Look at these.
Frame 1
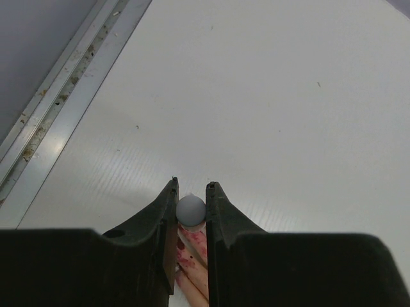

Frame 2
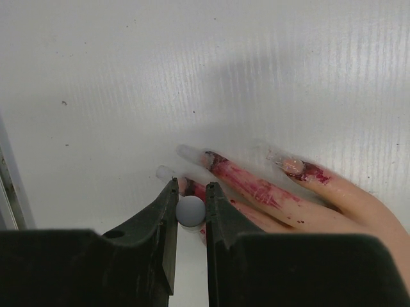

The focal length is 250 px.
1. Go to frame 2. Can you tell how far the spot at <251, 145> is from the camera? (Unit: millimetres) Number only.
165
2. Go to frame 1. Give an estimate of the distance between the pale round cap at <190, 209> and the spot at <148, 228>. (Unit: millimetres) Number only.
41
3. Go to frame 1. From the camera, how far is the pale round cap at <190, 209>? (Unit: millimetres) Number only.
122
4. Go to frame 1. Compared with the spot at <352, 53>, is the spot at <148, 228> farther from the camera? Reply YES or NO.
NO
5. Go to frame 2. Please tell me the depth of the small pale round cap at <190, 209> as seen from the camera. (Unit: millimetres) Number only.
121
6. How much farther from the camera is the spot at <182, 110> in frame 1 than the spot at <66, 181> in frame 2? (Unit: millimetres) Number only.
79
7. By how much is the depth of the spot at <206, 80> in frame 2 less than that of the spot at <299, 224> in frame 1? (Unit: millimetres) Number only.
124
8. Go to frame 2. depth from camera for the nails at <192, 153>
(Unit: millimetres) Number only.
168
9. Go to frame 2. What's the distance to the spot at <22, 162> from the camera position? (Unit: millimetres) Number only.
180
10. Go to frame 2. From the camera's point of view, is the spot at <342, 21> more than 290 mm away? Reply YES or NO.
NO
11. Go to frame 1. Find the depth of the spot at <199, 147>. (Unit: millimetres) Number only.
259
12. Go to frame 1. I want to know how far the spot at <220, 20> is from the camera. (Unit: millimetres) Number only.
291
